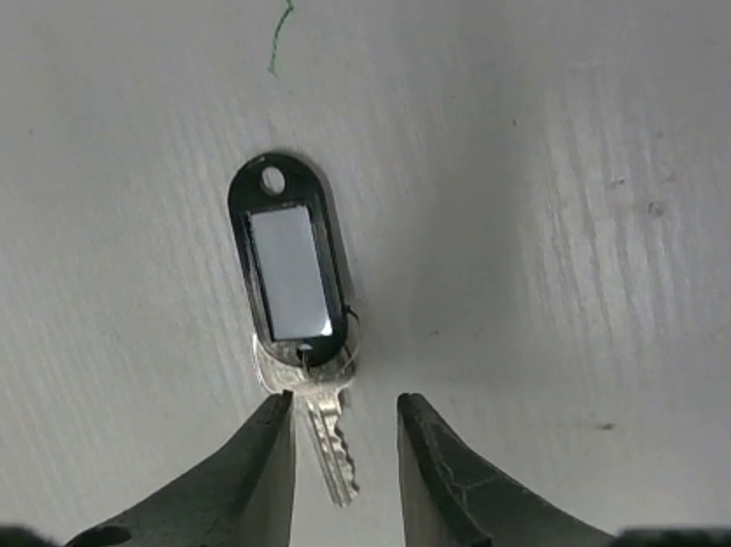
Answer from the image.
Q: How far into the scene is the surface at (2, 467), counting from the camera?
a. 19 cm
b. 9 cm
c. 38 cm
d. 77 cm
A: a
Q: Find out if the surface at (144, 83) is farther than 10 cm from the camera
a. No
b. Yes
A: b
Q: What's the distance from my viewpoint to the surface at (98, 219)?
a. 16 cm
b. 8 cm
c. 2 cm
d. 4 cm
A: a
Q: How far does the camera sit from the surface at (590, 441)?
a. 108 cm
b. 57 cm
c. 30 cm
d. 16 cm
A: d
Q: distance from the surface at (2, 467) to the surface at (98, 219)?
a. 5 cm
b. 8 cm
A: b
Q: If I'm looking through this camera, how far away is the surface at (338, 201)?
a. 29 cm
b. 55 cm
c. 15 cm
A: c
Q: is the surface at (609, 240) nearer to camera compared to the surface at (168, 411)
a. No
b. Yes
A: b
